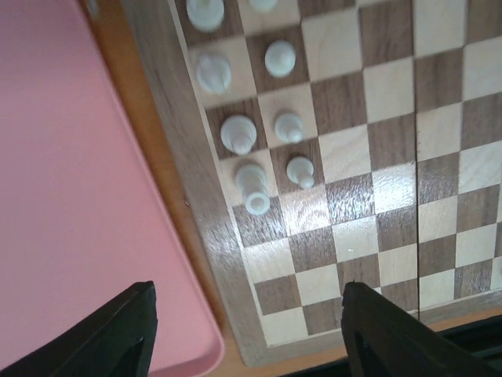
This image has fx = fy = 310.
If the gripper were to line up with the small white pawn @ (300, 168), would it shift left or right?
right

Work out how far left or right the pink tray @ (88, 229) is from the claw. I need it in cm.
left by 11.2 centimeters

Along the gripper's pointing direction, would the small white pawn @ (300, 168) lie beyond a 20 centimeters advance?
no

Given the gripper's current pointing direction, how far ahead of the fingertips is the pink tray, in cm?
10.8 centimeters

wrist camera vertical offset from the gripper axis to the small white pawn @ (300, 168)
I need it in cm.
up by 0.9 centimeters

